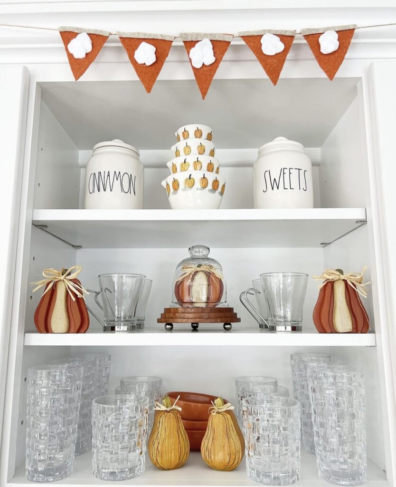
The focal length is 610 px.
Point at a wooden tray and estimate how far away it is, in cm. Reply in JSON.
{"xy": [198, 317], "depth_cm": 105.7}
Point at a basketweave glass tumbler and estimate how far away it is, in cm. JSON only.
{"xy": [51, 421], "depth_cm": 94.3}
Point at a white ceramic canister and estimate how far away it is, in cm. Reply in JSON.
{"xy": [282, 176], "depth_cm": 107.3}
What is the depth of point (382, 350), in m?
0.947
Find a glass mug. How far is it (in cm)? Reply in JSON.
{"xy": [278, 300], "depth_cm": 106.9}
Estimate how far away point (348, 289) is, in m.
1.010
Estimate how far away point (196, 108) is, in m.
1.129
